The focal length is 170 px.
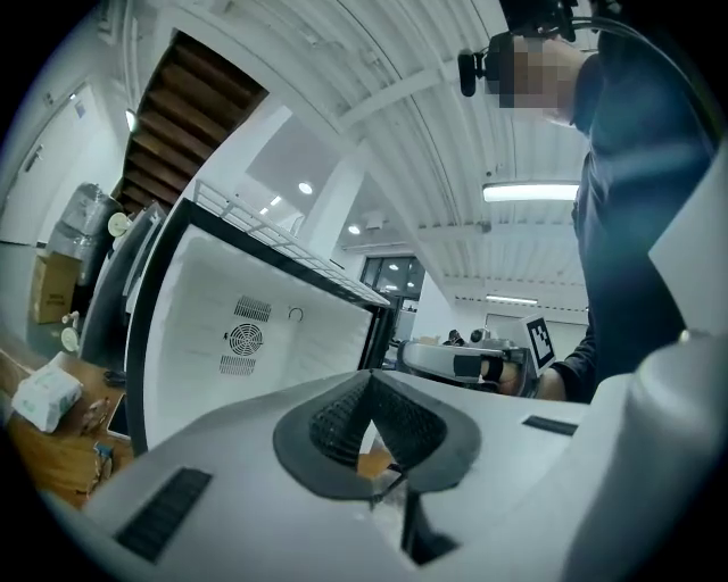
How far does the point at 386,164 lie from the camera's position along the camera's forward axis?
1744 mm

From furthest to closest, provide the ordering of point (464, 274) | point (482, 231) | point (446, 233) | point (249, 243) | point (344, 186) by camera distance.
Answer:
point (464, 274)
point (446, 233)
point (482, 231)
point (344, 186)
point (249, 243)

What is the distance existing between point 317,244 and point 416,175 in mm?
1521

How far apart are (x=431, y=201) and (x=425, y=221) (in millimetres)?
420

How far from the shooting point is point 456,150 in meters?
1.306

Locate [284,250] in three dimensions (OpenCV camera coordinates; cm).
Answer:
(-10.1, -4.9, 20.2)

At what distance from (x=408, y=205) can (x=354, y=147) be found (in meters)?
1.144

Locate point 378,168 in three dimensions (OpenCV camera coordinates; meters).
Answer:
(0.149, -1.360, 1.702)

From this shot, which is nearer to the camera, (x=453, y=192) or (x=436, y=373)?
(x=436, y=373)

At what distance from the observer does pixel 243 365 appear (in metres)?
0.361

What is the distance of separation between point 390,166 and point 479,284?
329.1 cm

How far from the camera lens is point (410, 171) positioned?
1752 millimetres

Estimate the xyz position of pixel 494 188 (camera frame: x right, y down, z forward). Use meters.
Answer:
(1.166, -0.916, 1.203)

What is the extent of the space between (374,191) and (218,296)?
204.5cm

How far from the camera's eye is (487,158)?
124.7 centimetres

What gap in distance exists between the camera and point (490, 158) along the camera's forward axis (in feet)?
4.045

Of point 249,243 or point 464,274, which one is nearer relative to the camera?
point 249,243

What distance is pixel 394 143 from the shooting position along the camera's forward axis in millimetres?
1475

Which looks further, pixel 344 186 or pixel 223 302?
pixel 344 186

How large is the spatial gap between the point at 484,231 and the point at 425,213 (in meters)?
0.920

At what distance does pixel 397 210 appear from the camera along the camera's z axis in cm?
211.1

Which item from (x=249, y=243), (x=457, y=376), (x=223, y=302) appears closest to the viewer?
(x=457, y=376)

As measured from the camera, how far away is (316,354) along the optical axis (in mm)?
460
